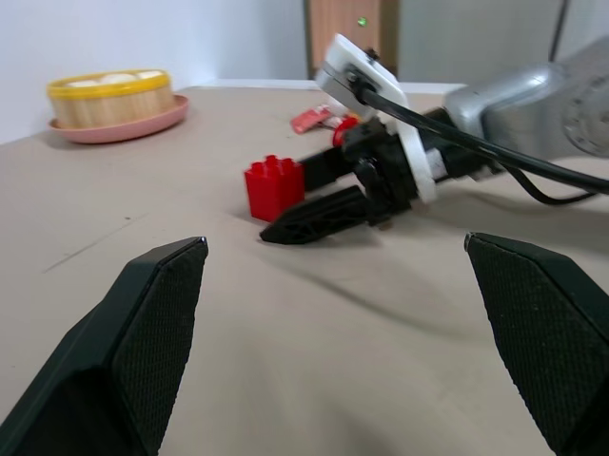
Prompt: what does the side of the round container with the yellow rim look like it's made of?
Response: Wood or bamboo

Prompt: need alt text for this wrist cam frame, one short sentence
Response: A robot arm's black gripper holds a red block over a beige tabletop, seen from between another gripper's fingers.

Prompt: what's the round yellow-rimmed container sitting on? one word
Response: Plate

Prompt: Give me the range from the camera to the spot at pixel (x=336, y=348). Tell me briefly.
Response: Around 0.172 metres.

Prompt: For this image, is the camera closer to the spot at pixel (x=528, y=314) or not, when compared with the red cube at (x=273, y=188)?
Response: yes

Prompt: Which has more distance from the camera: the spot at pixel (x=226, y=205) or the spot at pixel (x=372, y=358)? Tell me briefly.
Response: The spot at pixel (x=226, y=205) is the farther one.

